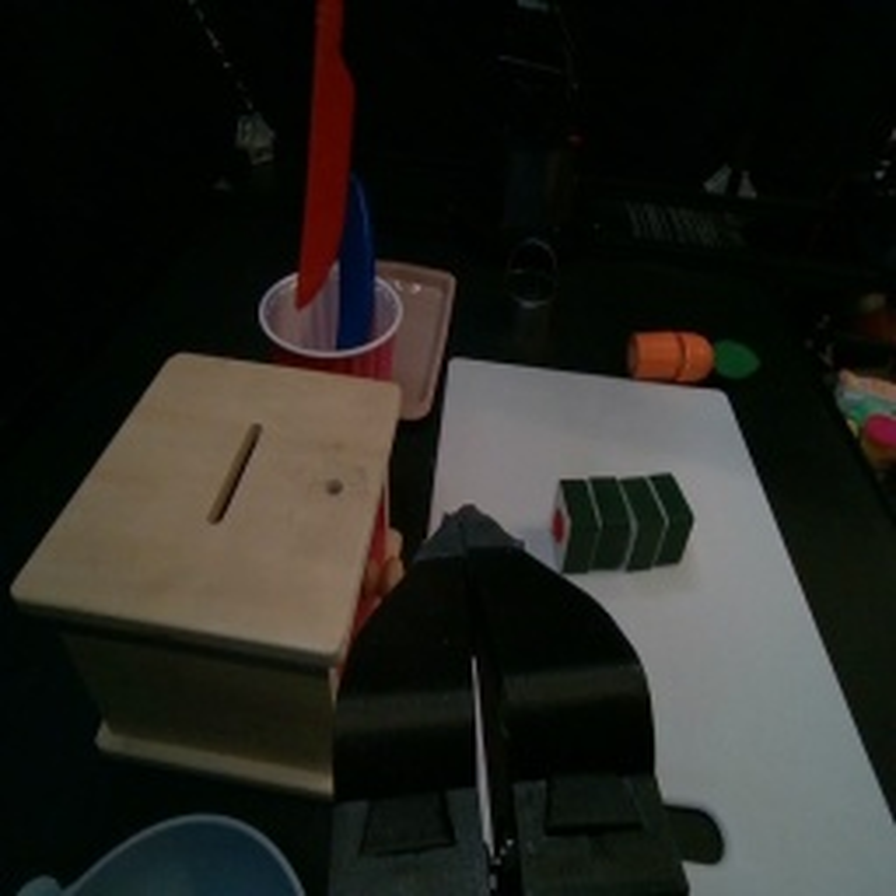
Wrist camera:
Question: Please check if the wooden box's width goes beyond 8.7 centimetres. Answer yes or no.
Answer: yes

Question: Which of these two is further from the camera: the wooden box, the dark green sushi roll?
Answer: the dark green sushi roll

Question: What's the distance from my viewpoint to the white cutting board? A rough figure will do.
Answer: about 37 centimetres

